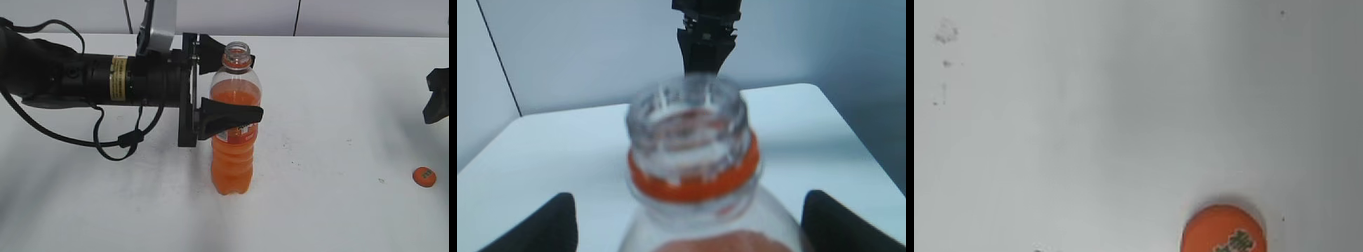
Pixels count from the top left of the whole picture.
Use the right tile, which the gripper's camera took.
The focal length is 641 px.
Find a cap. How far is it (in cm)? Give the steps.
Position in the image: (1222, 246)
Edge pixels: (1180, 249), (1266, 249)
Apparent size = 1266 - 1180 = 86 px
Real size: about 2.9 cm
Depth = focal length * real size / apparent size = 641 * 2.9 / 86 = 21.6 cm
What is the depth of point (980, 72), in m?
0.220
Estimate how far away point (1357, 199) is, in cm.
21.9
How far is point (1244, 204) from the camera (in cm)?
22.2
